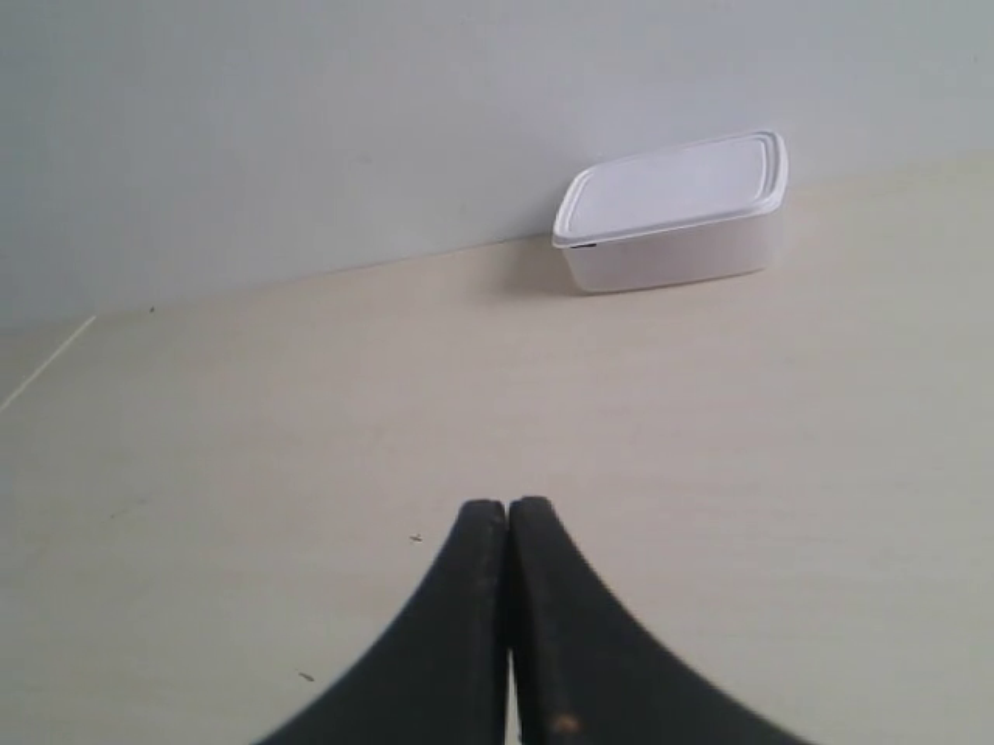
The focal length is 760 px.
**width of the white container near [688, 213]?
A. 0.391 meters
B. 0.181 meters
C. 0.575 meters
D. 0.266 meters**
B

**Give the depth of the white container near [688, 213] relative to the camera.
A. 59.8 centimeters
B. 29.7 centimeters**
A

